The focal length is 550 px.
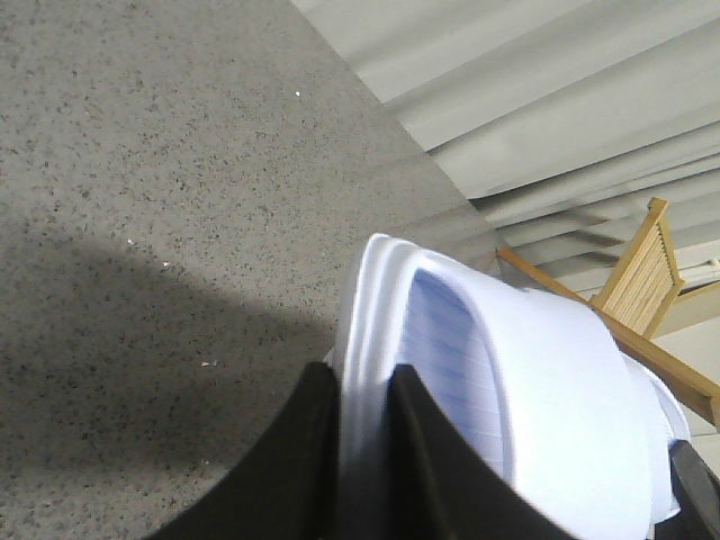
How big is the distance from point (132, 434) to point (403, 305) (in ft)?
0.67

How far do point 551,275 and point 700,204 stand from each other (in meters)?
0.32

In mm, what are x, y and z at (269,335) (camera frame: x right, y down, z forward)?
(-60, 58, 364)

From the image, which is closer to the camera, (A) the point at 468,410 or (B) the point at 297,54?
(A) the point at 468,410

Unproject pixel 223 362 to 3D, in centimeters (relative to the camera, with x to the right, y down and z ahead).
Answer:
(-8.0, 6.7, 32.1)

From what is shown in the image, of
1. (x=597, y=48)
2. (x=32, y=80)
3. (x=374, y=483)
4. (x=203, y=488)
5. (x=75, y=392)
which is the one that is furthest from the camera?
(x=597, y=48)

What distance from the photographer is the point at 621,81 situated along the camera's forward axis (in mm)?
672

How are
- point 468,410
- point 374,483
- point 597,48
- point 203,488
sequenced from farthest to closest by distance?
point 597,48, point 203,488, point 468,410, point 374,483

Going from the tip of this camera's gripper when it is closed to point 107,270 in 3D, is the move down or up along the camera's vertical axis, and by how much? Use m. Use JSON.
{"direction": "up", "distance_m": 0.022}

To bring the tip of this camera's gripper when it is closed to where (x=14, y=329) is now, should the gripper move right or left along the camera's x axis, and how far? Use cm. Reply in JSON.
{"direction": "left", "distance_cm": 14.0}

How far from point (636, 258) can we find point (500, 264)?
201 mm

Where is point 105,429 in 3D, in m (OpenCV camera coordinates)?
(-0.114, 0.081, 0.249)

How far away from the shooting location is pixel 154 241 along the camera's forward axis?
0.992 feet

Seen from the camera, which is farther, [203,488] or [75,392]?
[203,488]

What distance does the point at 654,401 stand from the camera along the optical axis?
160mm

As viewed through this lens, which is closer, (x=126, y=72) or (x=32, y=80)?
(x=32, y=80)

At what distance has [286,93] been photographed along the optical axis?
468 mm

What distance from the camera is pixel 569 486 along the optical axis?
0.391ft

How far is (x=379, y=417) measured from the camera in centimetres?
9.6

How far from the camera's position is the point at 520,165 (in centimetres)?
81.4

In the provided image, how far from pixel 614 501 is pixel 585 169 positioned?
2.619 feet

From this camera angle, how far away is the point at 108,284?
0.886ft

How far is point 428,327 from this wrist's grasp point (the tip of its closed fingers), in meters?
0.03

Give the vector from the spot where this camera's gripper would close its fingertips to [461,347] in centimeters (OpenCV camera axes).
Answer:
(2.6, -0.8, 2.5)

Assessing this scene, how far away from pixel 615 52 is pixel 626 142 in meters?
0.19

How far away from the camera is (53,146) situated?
26.6cm

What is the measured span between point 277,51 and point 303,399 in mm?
430
